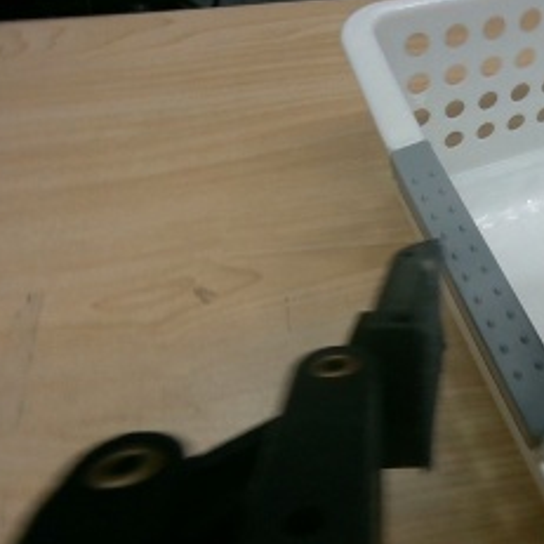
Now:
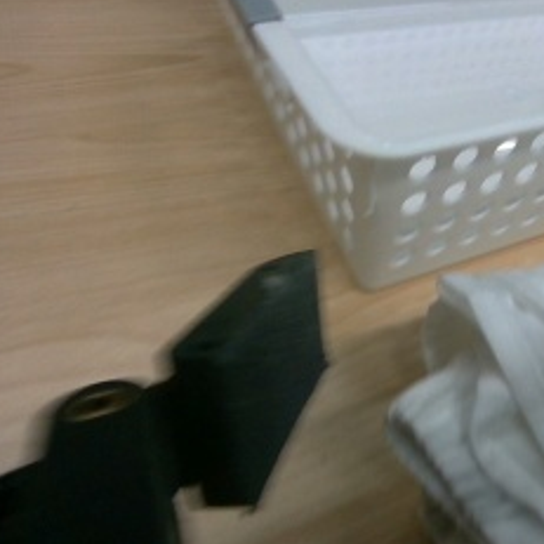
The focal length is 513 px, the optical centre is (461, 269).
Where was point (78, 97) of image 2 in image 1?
[305, 319]
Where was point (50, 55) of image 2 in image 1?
[277, 252]
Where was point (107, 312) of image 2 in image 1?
out of view
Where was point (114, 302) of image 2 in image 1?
out of view
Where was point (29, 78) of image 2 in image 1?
[256, 290]
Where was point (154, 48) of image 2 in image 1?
[382, 235]
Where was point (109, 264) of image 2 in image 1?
out of view
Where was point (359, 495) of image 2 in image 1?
out of view
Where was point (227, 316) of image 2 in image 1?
on the gripper
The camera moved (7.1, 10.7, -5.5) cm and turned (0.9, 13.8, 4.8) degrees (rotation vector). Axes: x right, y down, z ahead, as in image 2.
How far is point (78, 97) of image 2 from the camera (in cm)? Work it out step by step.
Same point in image 1: (305, 319)
Lens distortion: small
Corrected for the turn = (305, 319) rotated by (-0.9, -13.8, -4.8) degrees = (162, 353)
Shift in y = 353 - 97 = 256 px
Pixels from centre = 353 - 269 = 84 px
Depth = (focal length · move down - pixels from centre · move ahead) / shift = (513 · 10.7 - 84 · (-5.5)) / 256 = (5489.1 - (-462)) / 256 = 5951.1 / 256 = 23.2 cm
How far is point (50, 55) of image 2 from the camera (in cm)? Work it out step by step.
Same point in image 1: (277, 252)
Lens distortion: small
Corrected for the turn = (277, 252) rotated by (-0.9, -13.8, -4.8) degrees = (121, 282)
Shift in y = 282 - 55 = 227 px
Pixels from centre = 282 - 269 = 13 px
Depth = (focal length · move down - pixels from centre · move ahead) / shift = (513 · 10.7 - 13 · (-5.5)) / 227 = (5489.1 - (-71.5)) / 227 = 5560.6 / 227 = 24.5 cm
